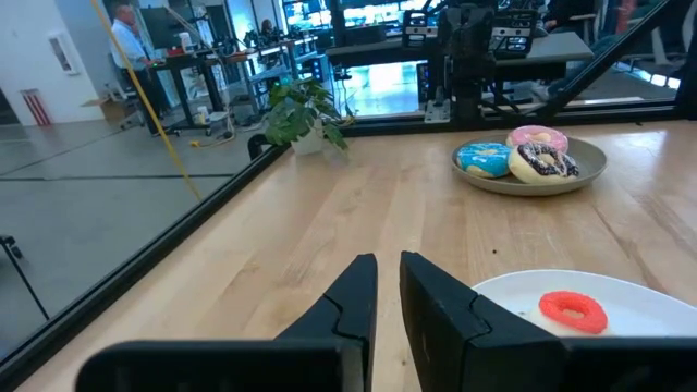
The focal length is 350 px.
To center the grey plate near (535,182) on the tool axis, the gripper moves 20.8 cm right and 6.8 cm down.
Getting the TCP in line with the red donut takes 14.6 cm right and 10.2 cm down.
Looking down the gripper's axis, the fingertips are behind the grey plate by 30.4 cm.
